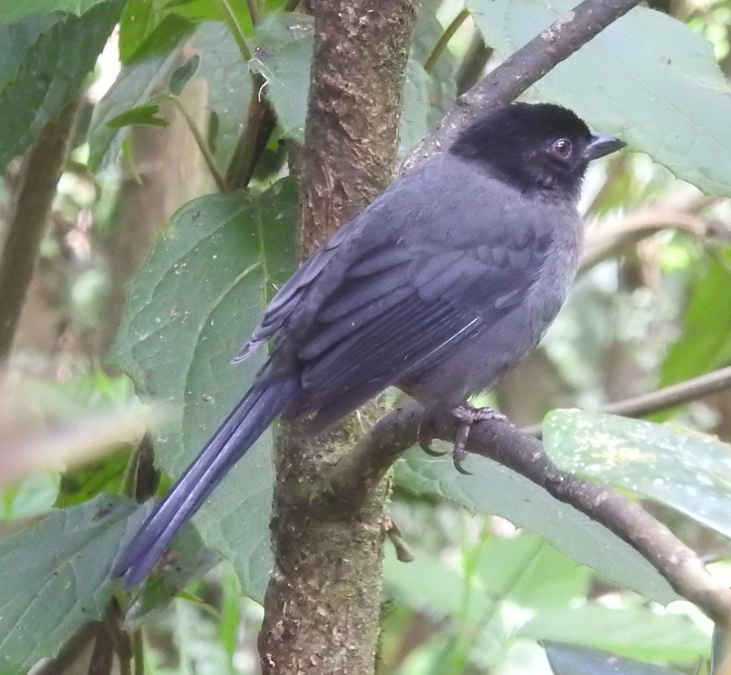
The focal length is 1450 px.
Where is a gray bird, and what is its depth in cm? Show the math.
Location: (410, 296)
Edges: (114, 568), (608, 136)
Apparent span = √((608 − 114)² + (568 − 136)²) = 656 px
Actual span ≈ 17.5 cm
Depth = focal length × actual span ÷ apparent span = 1450 × 17.5 ÷ 656 = 38.7 cm
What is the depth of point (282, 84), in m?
0.33
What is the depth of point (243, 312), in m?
0.34
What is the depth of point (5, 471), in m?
0.16
